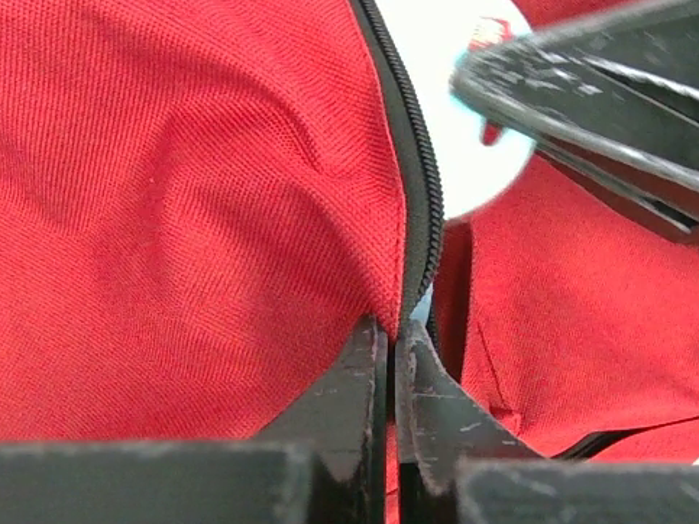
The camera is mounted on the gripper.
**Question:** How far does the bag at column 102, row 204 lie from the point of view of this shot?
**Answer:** 16.4 centimeters.

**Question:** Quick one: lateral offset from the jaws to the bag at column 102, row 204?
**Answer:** Left 7.6 centimeters.

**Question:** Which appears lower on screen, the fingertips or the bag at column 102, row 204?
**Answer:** The fingertips.

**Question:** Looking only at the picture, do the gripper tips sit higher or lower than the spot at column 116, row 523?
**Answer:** Higher.

